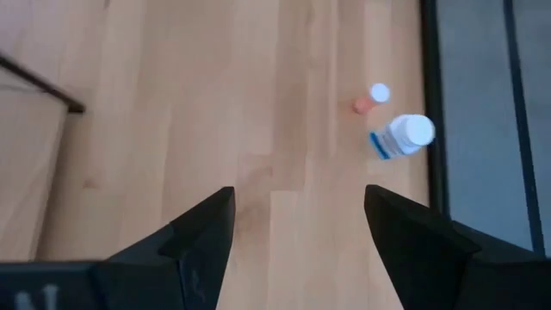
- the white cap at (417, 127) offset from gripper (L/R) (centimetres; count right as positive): 16.5
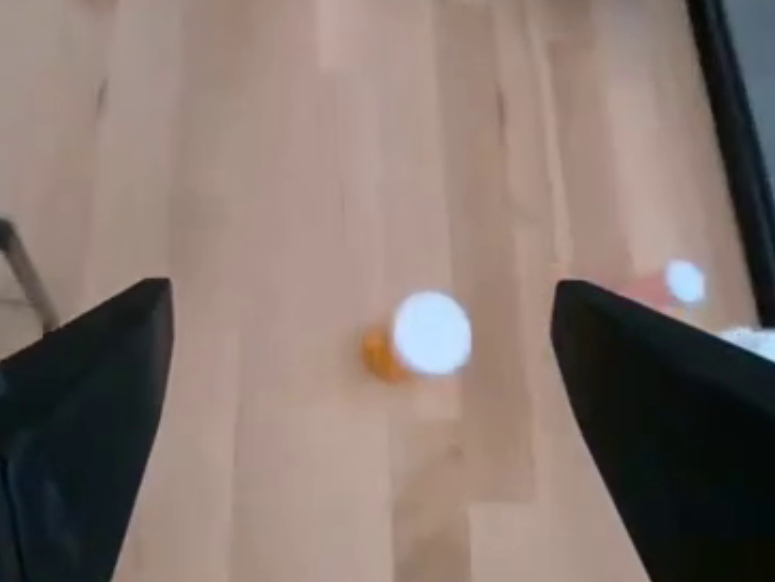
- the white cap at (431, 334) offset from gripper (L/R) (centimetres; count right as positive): 6.3
